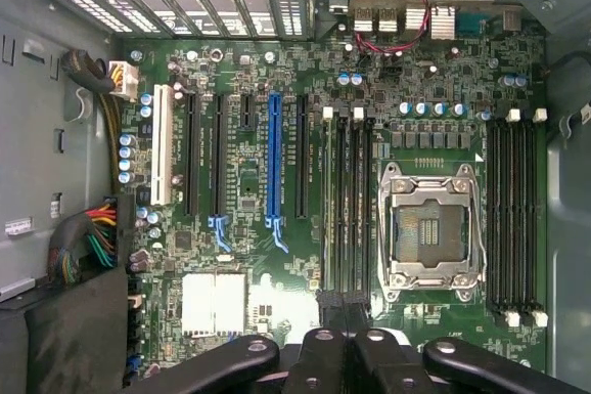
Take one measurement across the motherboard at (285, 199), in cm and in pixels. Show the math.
Actual size ~ 31.2 cm
Opposite edges: (136, 201), (544, 196)
Apparent size = sqrt((544 - 136)**2 + (201 - 196)**2) = 408 px
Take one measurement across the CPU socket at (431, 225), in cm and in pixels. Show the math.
Actual size ~ 8.4 cm
Opposite edges: (431, 176), (431, 289)
Apparent size = 289 - 176 = 113 px
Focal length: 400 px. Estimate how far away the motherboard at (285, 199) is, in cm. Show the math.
Distance = focal length * actual size / apparent size = 400 * 31.2 / 408 = 30.6 cm
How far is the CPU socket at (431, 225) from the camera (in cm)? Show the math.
Distance = focal length * actual size / apparent size = 400 * 8.4 / 113 = 29.7 cm
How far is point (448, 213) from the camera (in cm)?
30.6
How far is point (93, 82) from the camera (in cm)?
24.9
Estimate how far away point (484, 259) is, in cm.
30.1
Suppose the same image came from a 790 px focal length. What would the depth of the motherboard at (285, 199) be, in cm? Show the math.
Distance = focal length * actual size / apparent size = 790 * 31.2 / 408 = 60.4 cm
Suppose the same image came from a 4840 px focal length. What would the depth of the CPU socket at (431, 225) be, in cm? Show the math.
Distance = focal length * actual size / apparent size = 4840 * 8.4 / 113 = 359.8 cm
